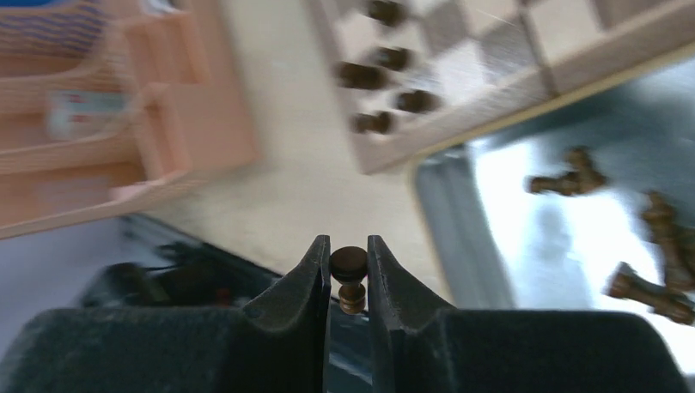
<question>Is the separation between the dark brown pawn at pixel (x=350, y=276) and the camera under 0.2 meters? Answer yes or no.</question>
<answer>Yes.</answer>
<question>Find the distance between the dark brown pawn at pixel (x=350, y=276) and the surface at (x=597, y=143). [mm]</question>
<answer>About 176 millimeters apart.</answer>
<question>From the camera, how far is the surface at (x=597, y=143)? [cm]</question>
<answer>It's 20.9 centimeters away.</answer>
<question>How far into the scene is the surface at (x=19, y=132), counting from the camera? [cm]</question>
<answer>Looks like 50.9 centimeters.</answer>
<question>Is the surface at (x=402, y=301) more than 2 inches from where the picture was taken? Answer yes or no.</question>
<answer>Yes.</answer>
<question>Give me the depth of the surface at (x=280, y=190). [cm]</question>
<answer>I'd say 40.0 centimeters.</answer>
